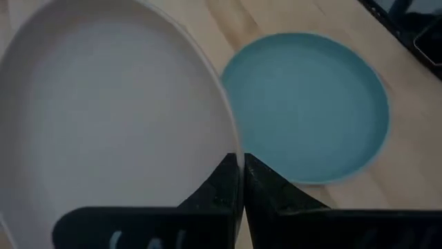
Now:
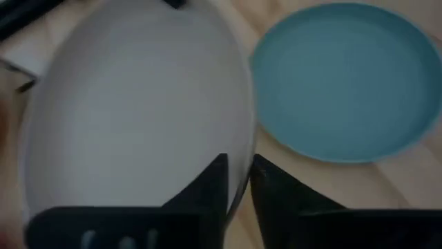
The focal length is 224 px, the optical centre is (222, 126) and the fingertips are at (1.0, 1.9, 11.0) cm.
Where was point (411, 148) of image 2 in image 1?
[358, 174]
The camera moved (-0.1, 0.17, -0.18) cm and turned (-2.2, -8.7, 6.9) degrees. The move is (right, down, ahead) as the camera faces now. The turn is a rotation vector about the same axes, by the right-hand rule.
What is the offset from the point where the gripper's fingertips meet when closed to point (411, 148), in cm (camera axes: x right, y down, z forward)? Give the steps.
Match in image 1: (358, 174)
Lens distortion: small
Without the rotation = (358, 174) rotated by (2.2, 8.7, -6.9) degrees = (414, 149)
Shift in x = 414 - 411 = 3 px, too small to triangulate
Depth by eye ≈ 20.8 cm
Right of the camera ≈ 17.8 cm
Down from the camera ≈ 2.0 cm
From the fingertips = (right, down, depth) - fingertips = (17.8, 2.0, 20.8) - (1.0, 1.9, 11.0) = (16.8, 0.1, 9.8) cm
Is that point where the fingertips would close? no
